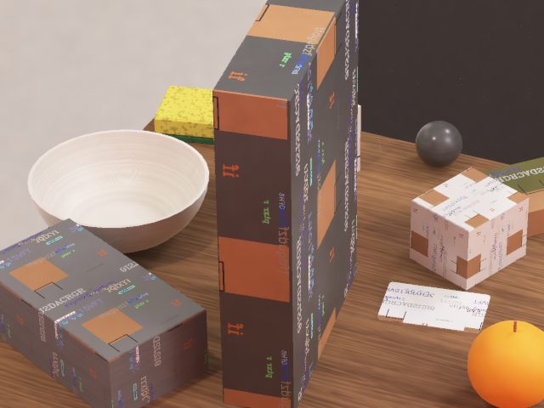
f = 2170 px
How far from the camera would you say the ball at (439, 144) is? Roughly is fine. 195 cm
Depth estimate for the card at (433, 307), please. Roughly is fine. 180 cm
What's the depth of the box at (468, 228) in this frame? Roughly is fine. 179 cm
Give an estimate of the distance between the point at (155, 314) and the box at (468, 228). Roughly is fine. 28 cm
